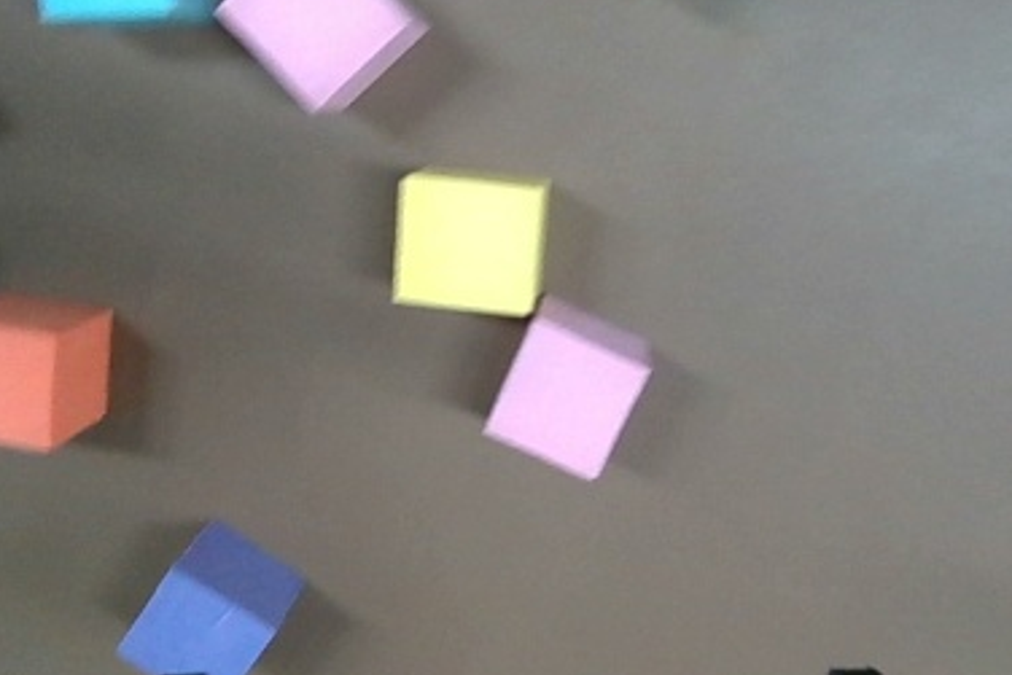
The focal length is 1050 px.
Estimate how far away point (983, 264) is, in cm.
54.2
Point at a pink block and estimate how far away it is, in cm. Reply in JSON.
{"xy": [313, 12], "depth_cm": 46.4}
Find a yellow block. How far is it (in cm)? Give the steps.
Location: (469, 227)
Edges: (396, 237), (541, 248)
Size in pixels = sqrt((541 - 396)^2 + (248 - 237)^2) = 145 px
Real size: about 6.8 cm
Distance = focal length * real size / size in pixels = 1050 * 6.8 / 145 = 49.2 cm
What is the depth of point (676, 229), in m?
0.541
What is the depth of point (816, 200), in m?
0.536
